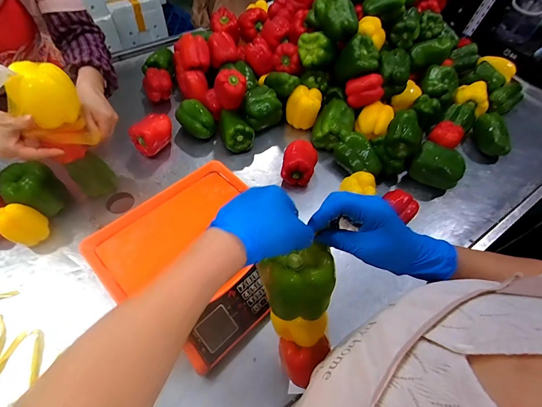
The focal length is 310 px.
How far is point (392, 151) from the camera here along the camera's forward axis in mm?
707

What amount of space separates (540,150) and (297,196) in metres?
0.677

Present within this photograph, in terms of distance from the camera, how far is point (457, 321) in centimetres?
25.8

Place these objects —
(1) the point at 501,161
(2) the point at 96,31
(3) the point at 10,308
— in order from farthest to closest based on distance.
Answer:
(1) the point at 501,161 → (2) the point at 96,31 → (3) the point at 10,308

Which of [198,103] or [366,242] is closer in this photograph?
[366,242]

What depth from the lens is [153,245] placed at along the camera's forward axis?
52.2 centimetres

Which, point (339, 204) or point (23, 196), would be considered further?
point (23, 196)

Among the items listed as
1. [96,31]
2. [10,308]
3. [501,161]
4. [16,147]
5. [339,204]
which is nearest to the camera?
[339,204]

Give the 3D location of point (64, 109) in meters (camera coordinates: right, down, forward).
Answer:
(-0.342, -0.157, 0.505)

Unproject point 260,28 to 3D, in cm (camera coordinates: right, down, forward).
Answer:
(-3.0, -51.4, 89.7)

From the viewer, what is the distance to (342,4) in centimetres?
72.1

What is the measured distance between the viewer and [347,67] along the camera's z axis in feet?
2.491

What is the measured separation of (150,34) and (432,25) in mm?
1924

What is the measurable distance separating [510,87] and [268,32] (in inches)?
27.84

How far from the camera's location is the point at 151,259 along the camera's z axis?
0.508 m

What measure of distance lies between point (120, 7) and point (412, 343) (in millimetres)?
2369

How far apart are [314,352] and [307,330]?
56 millimetres

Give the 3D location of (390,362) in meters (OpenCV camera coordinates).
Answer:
(0.097, 0.128, 0.248)

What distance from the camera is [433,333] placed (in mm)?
256

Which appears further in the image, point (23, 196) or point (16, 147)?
point (23, 196)

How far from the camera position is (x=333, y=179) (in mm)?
759

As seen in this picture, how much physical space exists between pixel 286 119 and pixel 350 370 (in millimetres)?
692

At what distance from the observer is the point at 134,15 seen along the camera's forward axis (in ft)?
6.517
